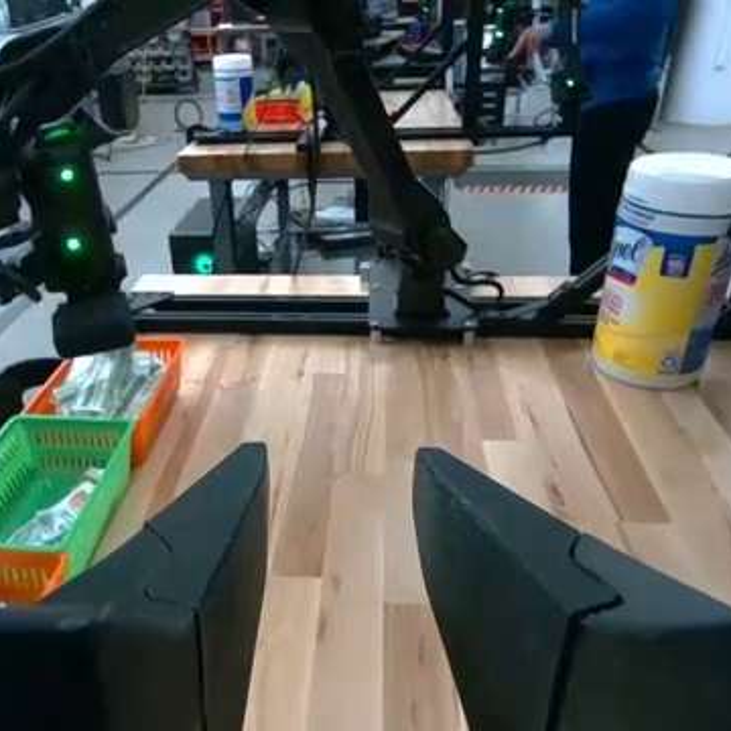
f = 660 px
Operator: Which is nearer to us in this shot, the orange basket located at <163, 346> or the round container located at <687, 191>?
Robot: the round container
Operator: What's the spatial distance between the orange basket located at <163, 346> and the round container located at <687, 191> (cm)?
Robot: 50 centimetres
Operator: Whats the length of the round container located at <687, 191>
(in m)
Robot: 0.22 metres
